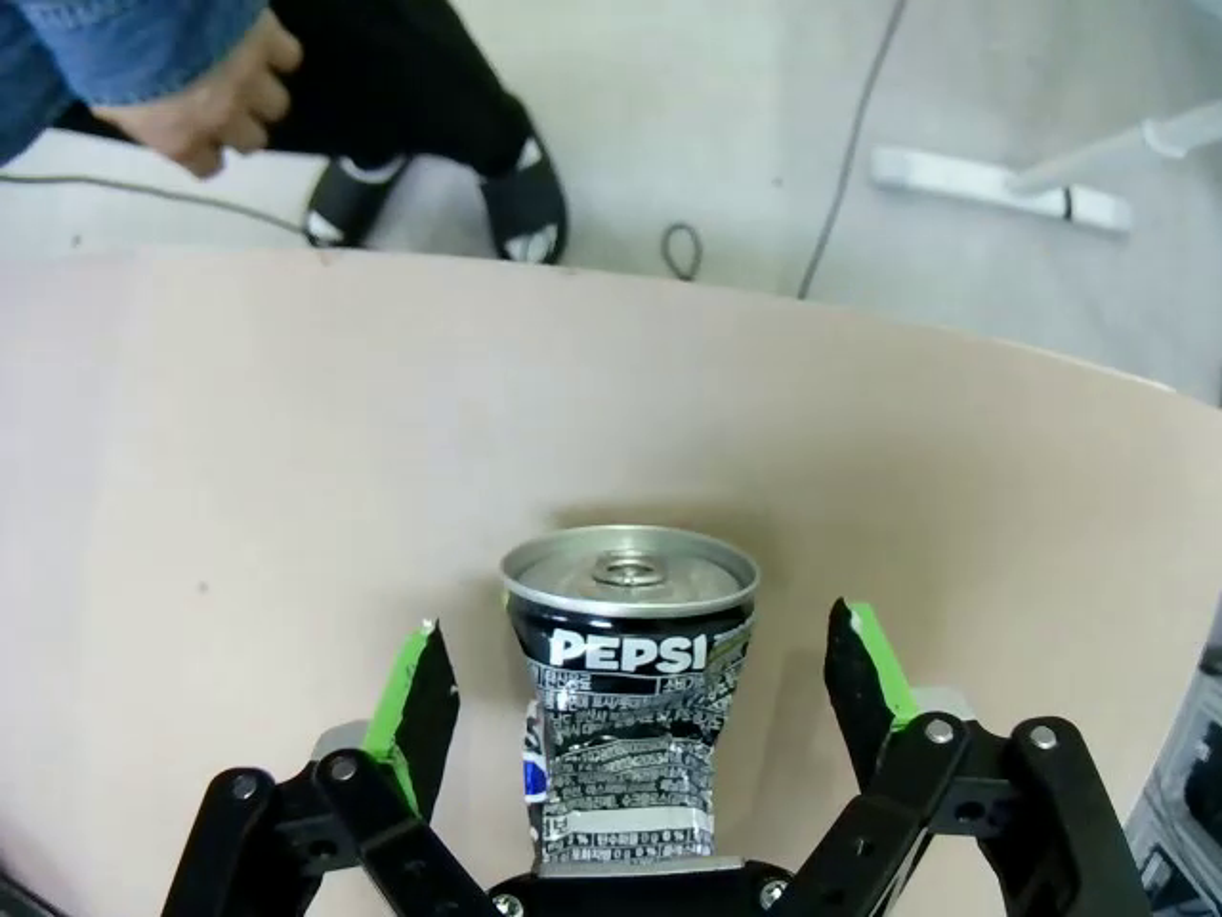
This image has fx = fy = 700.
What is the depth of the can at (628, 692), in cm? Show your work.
Real span ≈ 4.0 cm
Endpoints: (530, 702), (735, 683)
Span in pixels = √((735 − 530)² + (702 − 683)²) = 206 px
Distance from the camera = focal length × real span / span in pixels = 700 × 4.0 / 206 = 13.6 cm
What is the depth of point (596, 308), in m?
0.15
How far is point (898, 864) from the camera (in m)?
0.07
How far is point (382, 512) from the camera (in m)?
0.17
